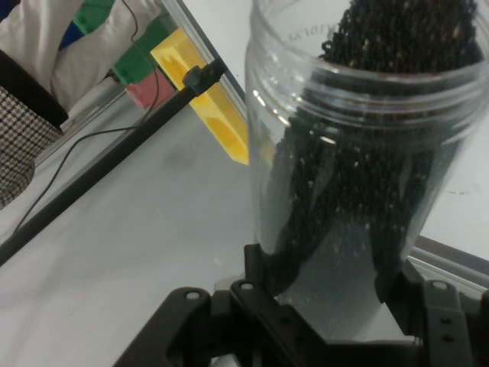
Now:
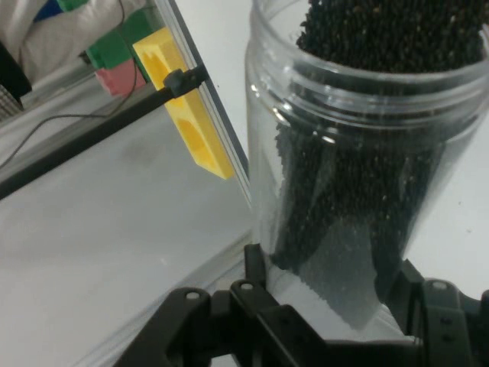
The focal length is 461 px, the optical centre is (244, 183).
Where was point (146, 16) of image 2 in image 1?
[163, 24]
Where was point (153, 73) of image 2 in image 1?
[174, 75]
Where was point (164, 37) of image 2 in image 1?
[178, 37]
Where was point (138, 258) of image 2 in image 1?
[193, 261]
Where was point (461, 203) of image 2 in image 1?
out of view
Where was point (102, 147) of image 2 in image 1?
[142, 160]
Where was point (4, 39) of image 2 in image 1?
[34, 74]
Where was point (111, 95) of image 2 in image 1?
[143, 108]
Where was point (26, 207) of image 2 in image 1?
[81, 229]
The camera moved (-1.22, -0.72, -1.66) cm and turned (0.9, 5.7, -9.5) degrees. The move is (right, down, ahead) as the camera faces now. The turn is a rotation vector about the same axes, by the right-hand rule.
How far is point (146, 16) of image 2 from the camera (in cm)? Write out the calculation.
Match in image 1: (163, 24)
Lens distortion: small
With the camera's turn undone = (163, 24) rotated by (-0.9, -5.7, 9.5) degrees = (143, 14)
Disparity in x = 143 - 146 = -3 px, too small to triangulate
Estimated depth ~ 223.3 cm
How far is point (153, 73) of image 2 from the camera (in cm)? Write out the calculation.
Match in image 1: (174, 75)
Lens distortion: small
With the camera's turn undone = (174, 75) rotated by (-0.9, -5.7, 9.5) degrees = (145, 67)
Disparity in x = 145 - 153 = -8 px, too small to triangulate
Estimated depth ~ 92.7 cm
